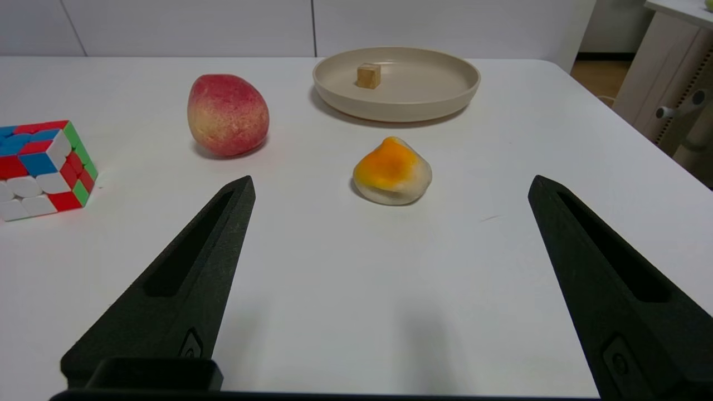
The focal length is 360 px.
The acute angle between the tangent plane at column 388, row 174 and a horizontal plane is 56°.
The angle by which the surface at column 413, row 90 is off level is 1°.
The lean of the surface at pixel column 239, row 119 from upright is 18°.
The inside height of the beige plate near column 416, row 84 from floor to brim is 1.1 in.
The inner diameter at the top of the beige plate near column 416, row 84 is 7.9 in.
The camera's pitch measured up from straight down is 52°.
